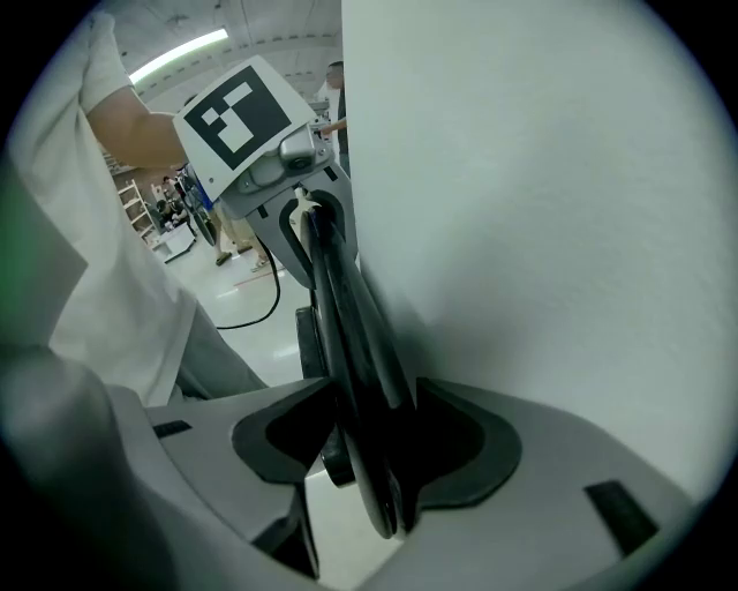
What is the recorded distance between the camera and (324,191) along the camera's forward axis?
0.496 feet

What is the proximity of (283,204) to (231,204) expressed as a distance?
0.159 feet

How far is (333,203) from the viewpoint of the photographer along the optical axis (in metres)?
0.163

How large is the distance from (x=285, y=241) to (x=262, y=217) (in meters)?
0.032

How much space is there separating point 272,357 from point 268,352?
56 millimetres

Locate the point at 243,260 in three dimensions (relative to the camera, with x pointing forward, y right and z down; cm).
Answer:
(179.0, -147.9, -38.6)

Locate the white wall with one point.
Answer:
[543,207]

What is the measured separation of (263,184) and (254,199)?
0.017m

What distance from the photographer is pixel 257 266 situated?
169.2cm

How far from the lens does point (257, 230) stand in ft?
0.466

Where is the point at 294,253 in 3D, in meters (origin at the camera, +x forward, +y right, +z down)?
(0.165, -0.075, -0.040)

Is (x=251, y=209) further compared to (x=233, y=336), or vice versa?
(x=233, y=336)

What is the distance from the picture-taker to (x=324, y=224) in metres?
0.167

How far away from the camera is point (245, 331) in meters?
1.176

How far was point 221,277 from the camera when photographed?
1618 millimetres

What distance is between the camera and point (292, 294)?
139.7 centimetres
